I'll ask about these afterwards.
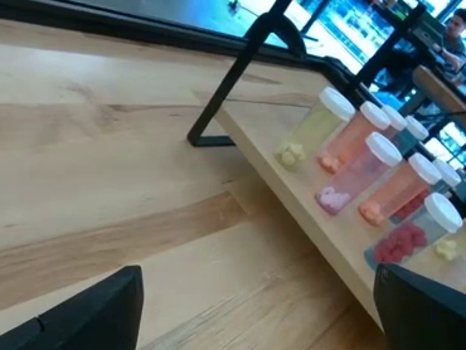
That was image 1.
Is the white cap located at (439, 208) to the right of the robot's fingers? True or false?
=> true
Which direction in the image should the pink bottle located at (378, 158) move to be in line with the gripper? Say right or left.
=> left
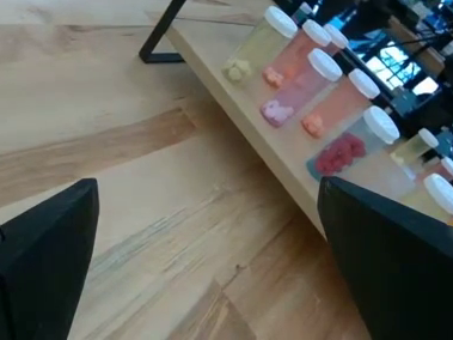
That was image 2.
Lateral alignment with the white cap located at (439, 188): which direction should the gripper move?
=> right
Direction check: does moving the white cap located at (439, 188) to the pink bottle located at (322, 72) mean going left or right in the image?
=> left
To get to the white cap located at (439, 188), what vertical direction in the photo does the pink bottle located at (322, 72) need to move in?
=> down
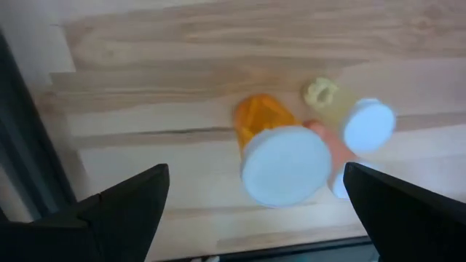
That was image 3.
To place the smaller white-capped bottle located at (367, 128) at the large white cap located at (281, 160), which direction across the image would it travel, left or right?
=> left
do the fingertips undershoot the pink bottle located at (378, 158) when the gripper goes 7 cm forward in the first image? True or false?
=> true
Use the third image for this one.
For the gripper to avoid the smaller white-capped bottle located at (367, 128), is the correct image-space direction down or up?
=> down
